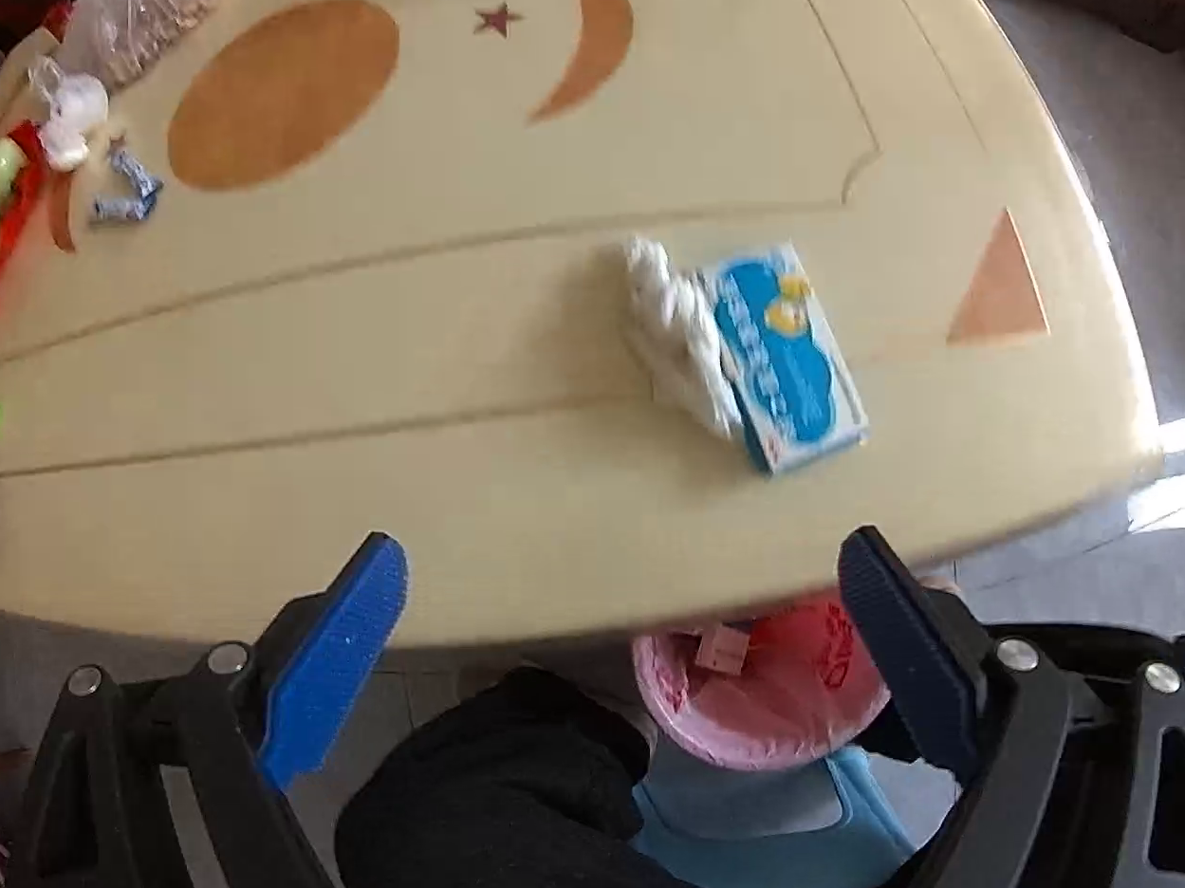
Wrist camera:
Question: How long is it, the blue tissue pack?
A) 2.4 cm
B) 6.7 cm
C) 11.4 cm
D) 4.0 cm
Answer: C

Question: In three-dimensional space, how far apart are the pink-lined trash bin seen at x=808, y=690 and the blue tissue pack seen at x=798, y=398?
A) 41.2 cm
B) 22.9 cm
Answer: A

